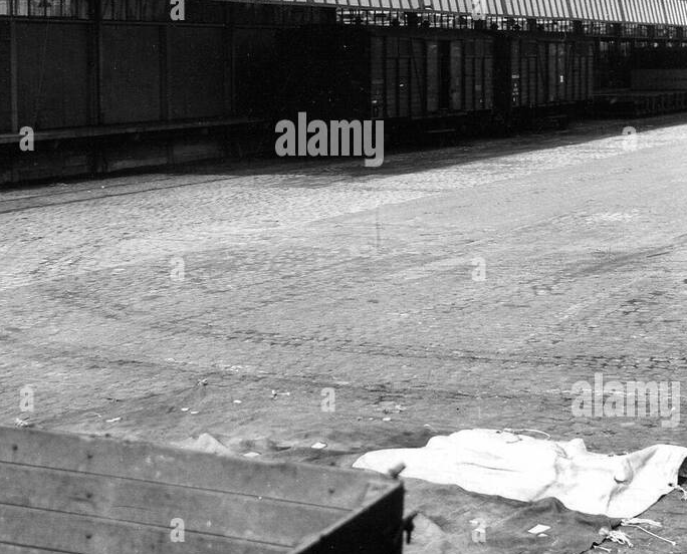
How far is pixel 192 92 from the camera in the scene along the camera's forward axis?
3253cm

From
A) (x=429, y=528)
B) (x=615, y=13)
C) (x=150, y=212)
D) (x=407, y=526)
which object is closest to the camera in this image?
(x=407, y=526)

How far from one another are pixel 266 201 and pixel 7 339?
12006 millimetres

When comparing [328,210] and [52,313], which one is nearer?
[52,313]

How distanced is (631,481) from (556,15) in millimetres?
38455

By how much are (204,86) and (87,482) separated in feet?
96.5

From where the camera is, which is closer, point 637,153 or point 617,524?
point 617,524

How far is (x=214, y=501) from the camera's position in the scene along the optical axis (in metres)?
4.04

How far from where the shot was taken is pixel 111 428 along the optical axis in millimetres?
8400

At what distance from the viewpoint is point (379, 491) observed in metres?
3.82

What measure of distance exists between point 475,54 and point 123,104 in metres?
16.4

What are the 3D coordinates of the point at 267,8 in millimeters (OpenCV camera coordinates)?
(-2178, -7711, 35100)

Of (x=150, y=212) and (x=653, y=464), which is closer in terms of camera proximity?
(x=653, y=464)

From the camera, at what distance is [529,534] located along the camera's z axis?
20.8ft

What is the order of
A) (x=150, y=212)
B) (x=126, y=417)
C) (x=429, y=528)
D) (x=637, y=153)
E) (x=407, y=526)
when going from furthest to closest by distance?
(x=637, y=153), (x=150, y=212), (x=126, y=417), (x=429, y=528), (x=407, y=526)

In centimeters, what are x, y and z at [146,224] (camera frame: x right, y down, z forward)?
(-318, -85, 1991)

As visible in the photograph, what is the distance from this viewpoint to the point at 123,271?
1527 cm

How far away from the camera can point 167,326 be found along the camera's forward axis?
11916mm

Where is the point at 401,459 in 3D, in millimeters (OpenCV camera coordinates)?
(339, 1068, 7384)

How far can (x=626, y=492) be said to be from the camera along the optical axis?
6876mm

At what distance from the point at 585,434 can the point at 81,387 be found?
12.6 feet

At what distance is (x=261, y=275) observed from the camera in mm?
14864

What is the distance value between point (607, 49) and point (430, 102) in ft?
76.2
